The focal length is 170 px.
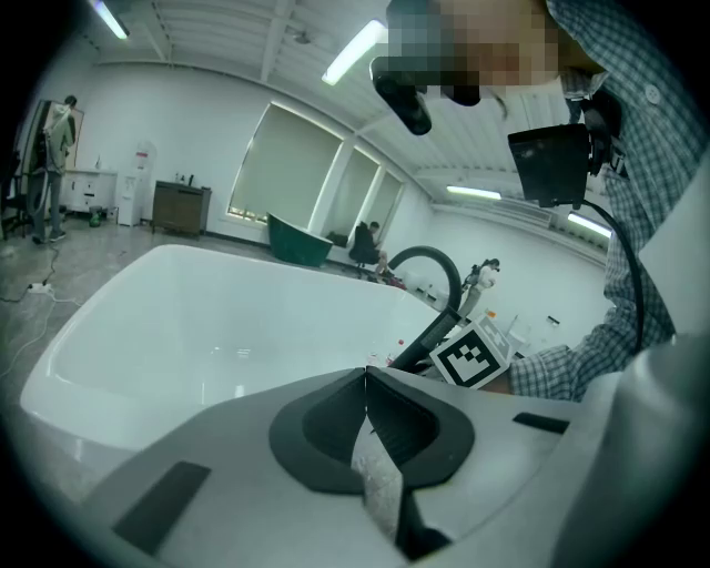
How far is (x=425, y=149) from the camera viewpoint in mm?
2848

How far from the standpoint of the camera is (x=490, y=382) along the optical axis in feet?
0.49

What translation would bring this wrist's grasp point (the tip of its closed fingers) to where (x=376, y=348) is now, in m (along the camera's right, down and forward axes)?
(0.120, 0.453, 1.103)

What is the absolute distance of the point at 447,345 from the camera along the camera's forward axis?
18.1 cm

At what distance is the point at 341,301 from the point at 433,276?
438.8cm

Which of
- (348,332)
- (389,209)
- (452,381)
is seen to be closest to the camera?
(452,381)

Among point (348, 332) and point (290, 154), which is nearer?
point (348, 332)

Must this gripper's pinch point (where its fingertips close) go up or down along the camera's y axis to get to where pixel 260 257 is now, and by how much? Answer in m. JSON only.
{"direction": "up", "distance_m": 0.477}

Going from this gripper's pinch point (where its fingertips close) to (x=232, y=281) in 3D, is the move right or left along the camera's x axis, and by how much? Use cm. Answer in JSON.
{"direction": "left", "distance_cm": 60.8}

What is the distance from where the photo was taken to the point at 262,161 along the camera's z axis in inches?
101.77

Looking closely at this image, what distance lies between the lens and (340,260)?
4.24 meters

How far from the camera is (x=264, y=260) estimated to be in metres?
2.65

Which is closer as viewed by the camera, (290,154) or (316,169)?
(290,154)

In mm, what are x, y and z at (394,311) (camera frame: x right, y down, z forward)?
(282, 236, 1334)

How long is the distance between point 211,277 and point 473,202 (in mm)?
5241

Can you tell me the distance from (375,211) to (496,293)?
11.966 feet

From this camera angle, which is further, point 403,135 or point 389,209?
point 389,209

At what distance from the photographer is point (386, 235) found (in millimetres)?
4484

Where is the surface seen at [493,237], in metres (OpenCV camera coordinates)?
(3.366, -1.123, 3.500)

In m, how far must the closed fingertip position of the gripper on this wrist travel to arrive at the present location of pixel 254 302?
0.84

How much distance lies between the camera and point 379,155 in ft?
11.60

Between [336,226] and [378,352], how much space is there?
340.2cm

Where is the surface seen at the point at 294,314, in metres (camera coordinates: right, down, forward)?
(-0.363, 0.180, 0.886)

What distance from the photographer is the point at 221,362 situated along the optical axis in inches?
24.37

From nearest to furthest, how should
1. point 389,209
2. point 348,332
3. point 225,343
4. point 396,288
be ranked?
point 225,343 → point 348,332 → point 396,288 → point 389,209

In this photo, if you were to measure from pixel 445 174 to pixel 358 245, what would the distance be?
258.7cm

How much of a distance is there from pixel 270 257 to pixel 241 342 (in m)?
2.46
